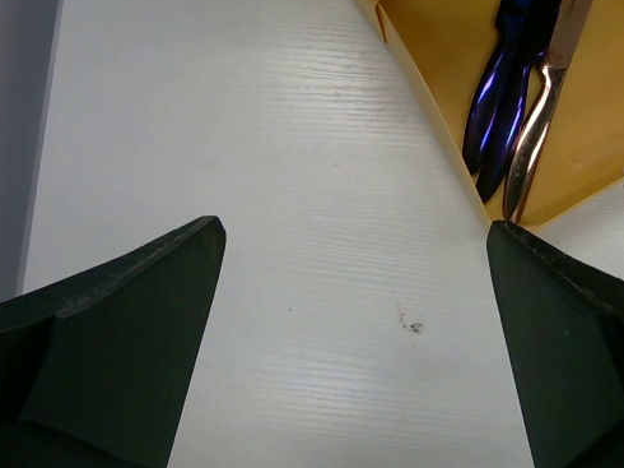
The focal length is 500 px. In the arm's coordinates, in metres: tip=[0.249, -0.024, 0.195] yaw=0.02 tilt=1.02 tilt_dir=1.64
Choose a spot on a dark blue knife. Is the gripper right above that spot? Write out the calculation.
Dark blue knife: at (540, 17)
Going straight down, the gripper lands at: (389, 236)
Gap right in the picture ≈ 0.101 m
Gap up in the picture ≈ 0.143 m
Picture right, in the arm's axes = (cos(yaw), sin(yaw)) = (cos(0.02), sin(0.02)) = (1.000, 0.020)
Picture up, in the arm's axes = (-sin(yaw), cos(yaw)) = (-0.020, 1.000)
Move = gap right * picture right + gap up * picture up = 0.101 * (1.000, 0.020) + 0.143 * (-0.020, 1.000) = (0.098, 0.145) m
New position = tip + move = (0.249, -0.024) + (0.098, 0.145) = (0.347, 0.121) m
Length of the move = sqrt(0.098^2 + 0.145^2) = 0.175 m
Lined up (within 0.02 m)? 0.175 >= 0.02, so no
